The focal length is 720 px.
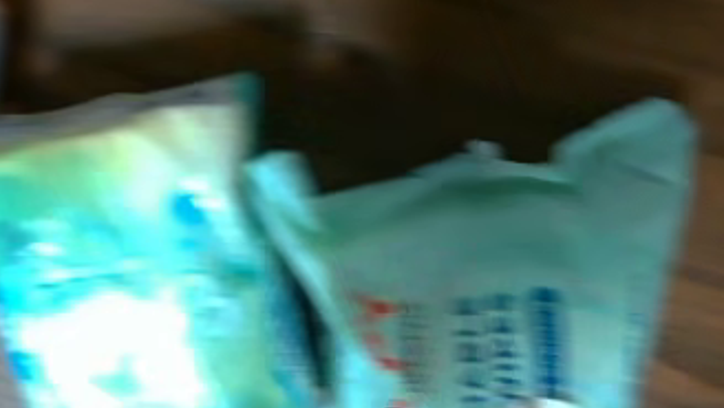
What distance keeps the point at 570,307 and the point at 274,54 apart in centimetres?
6.9

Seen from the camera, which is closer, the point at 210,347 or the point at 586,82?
the point at 210,347

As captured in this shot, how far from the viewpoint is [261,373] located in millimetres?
117

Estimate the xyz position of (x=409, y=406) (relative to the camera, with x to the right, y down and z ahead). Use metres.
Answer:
(0.007, 0.030, 0.107)

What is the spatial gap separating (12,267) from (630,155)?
10.4cm

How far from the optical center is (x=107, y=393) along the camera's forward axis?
117mm

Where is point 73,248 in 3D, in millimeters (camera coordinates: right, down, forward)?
(-45, 7, 110)

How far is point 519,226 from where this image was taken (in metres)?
0.114

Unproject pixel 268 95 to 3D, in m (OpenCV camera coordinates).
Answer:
(-0.018, -0.020, 0.136)

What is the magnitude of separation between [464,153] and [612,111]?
2.8cm

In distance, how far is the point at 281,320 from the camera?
0.117 metres

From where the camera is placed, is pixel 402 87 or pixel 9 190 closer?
pixel 9 190

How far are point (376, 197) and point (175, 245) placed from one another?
3.2cm

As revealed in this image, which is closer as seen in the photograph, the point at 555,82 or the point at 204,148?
the point at 204,148

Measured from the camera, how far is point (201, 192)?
0.108 m

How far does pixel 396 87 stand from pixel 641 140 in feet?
0.144

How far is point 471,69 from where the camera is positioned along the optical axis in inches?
5.28

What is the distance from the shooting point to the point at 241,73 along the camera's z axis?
0.134 m

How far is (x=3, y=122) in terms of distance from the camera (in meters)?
0.124

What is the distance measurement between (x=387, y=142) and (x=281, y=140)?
20 millimetres

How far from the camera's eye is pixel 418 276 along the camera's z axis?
0.109 meters
